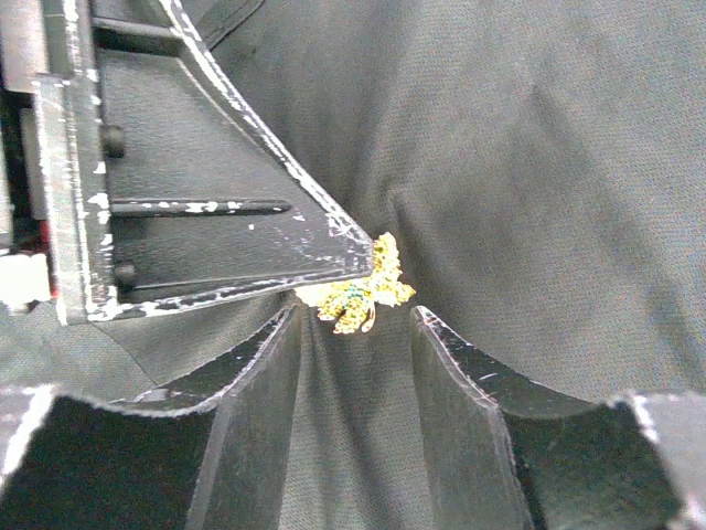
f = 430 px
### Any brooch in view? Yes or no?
Yes.

